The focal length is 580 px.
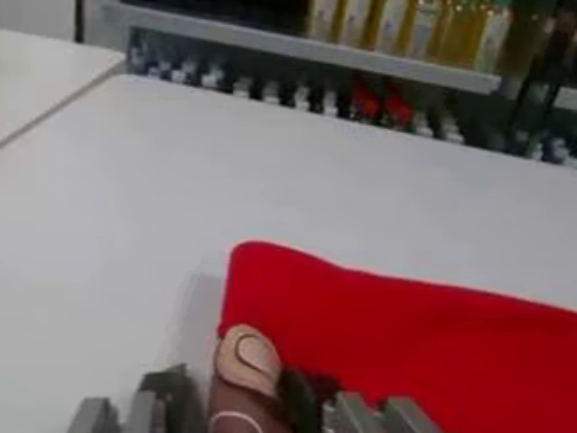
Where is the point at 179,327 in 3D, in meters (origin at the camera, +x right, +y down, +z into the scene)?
(-0.051, 0.051, 0.262)

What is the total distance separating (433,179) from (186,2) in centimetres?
100.5

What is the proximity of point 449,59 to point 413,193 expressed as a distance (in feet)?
3.24

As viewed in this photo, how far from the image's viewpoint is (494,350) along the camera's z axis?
282mm

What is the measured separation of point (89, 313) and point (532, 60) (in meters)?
1.18

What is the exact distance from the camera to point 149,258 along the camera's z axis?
0.31 m

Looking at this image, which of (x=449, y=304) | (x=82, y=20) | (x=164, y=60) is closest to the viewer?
(x=449, y=304)

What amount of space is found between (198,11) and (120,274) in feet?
3.77

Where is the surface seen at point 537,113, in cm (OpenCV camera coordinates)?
(49.5, -20.4, 126.8)

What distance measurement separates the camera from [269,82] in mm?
1537

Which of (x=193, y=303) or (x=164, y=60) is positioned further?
(x=164, y=60)

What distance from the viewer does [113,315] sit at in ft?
0.85

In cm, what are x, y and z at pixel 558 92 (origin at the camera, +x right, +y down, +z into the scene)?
(52.6, -24.1, 124.7)

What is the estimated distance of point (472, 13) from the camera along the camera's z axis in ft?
4.32

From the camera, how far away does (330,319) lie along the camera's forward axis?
0.27 meters

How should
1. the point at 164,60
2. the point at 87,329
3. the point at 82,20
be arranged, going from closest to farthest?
1. the point at 87,329
2. the point at 82,20
3. the point at 164,60

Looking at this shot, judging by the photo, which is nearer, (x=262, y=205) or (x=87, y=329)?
(x=87, y=329)

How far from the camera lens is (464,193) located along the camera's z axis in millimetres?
481

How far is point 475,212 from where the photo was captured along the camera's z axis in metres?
0.45

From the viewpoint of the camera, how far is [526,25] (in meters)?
1.28

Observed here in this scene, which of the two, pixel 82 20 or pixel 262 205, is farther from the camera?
pixel 82 20

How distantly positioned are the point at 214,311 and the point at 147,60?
4.353ft

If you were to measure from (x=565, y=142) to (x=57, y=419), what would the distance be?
5.129ft
